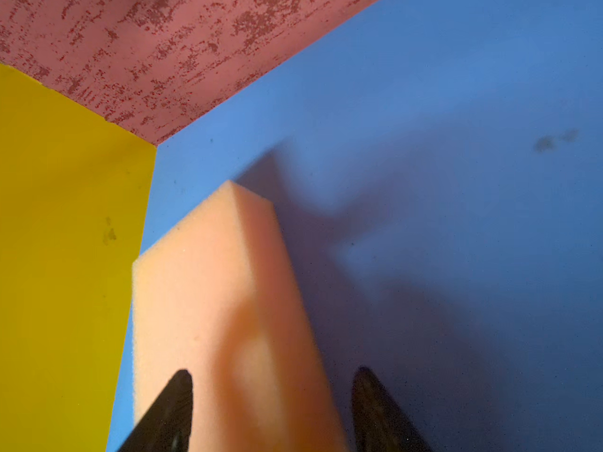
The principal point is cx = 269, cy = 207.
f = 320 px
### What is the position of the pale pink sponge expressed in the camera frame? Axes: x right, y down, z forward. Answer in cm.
(-1.6, 3.8, 11.1)

